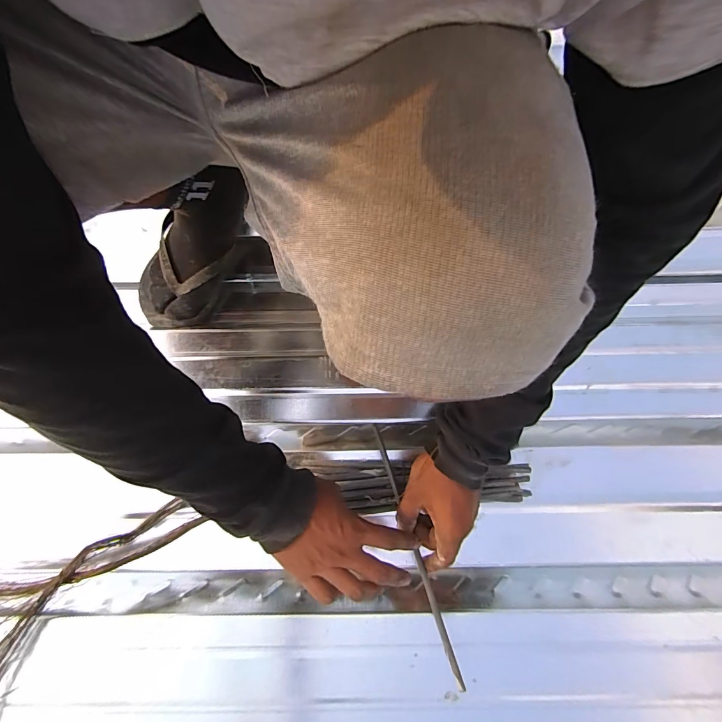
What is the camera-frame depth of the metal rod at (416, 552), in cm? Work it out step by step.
Edge pixels: (374, 425), (462, 691)
Real size across the view ≈ 32.0 cm
Size in pixels = √((462 - 374)² + (691 - 425)²) = 280 px
Focal length ≈ 380 px
Depth = focal length × real size / size in pixels = 380 × 32.0 / 280 = 43.4 cm
